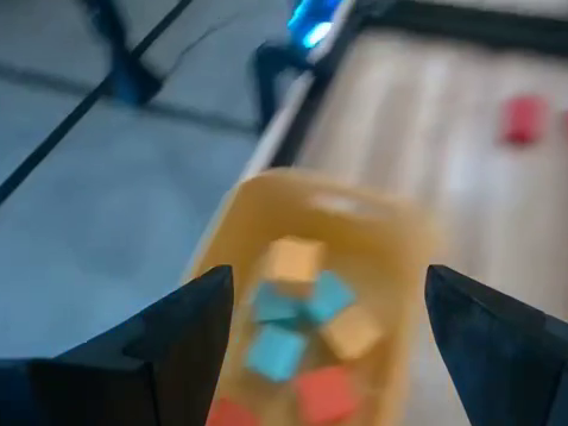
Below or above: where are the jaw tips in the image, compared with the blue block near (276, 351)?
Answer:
Above
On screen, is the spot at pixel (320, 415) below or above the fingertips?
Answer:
Below
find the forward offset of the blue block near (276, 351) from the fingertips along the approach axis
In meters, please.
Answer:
0.102 meters
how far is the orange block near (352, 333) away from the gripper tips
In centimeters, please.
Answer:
14.8 centimeters
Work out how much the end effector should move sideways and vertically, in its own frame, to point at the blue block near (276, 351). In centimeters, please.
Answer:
Left: 2.4 centimeters, down: 10.6 centimeters
